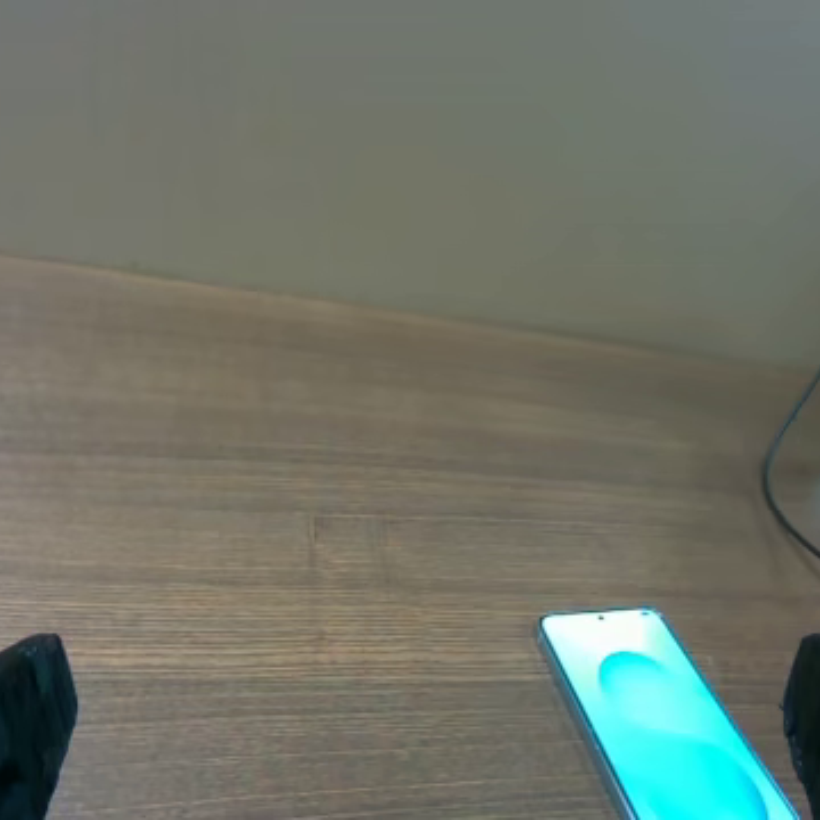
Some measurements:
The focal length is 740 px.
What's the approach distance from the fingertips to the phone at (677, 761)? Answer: Roughly 5.2 in ahead of the tips.
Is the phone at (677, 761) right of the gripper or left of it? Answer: My answer: right.
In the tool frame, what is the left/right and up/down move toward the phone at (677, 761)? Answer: Move the gripper 3.8 in to the right and 7.3 in down.
